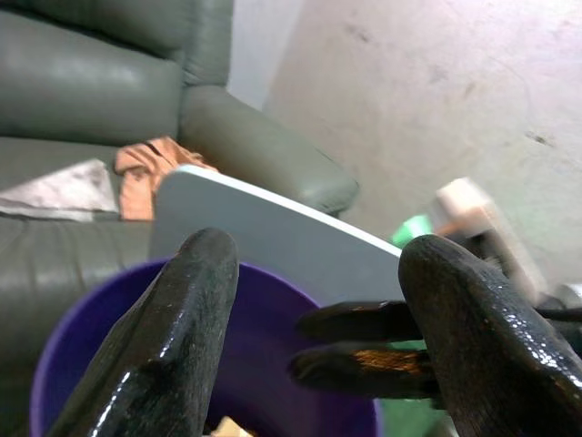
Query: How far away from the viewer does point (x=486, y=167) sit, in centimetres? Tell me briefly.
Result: Measured from the camera, point (x=486, y=167) is 95.0 centimetres away.
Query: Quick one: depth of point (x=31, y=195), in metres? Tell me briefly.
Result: Point (x=31, y=195) appears at a camera distance of 0.628 metres.
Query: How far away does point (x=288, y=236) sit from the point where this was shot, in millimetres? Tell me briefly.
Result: Point (x=288, y=236) sits 492 millimetres from the camera.
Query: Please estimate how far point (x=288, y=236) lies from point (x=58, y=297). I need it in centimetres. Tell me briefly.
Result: The distance of point (x=288, y=236) from point (x=58, y=297) is about 33.2 centimetres.
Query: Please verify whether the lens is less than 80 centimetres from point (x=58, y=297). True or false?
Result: true
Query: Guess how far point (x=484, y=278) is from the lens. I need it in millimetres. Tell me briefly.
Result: In camera coordinates, point (x=484, y=278) has a depth of 71 millimetres.
